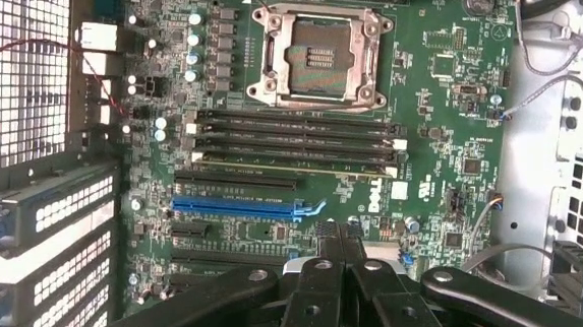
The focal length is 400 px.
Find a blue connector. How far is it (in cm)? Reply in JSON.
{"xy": [245, 208], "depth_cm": 29.6}
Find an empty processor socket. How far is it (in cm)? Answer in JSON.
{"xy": [317, 56], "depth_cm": 29.5}
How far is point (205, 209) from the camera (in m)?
0.296
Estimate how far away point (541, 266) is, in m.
0.323
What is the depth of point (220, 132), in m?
0.299
